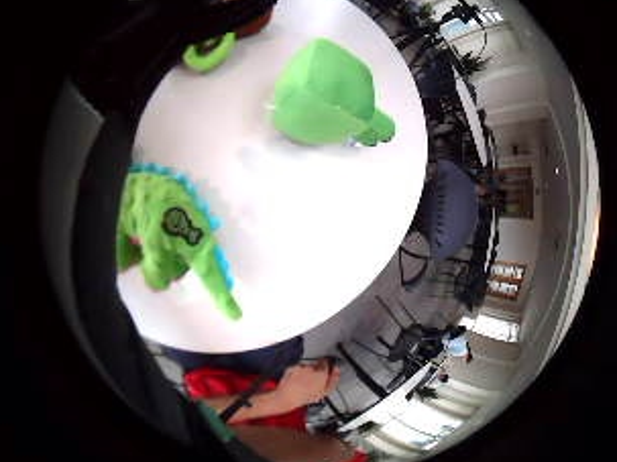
Quick one: depth of point [269, 145]? Answer: 8.1 inches
Quick one: depth of point [404, 198]? Answer: 13.0 inches
Quick one: depth of point [282, 178]? Answer: 8.7 inches
Quick one: depth of point [231, 312]? Answer: 6.3 inches
Quick one: depth of point [404, 202]? Answer: 13.1 inches
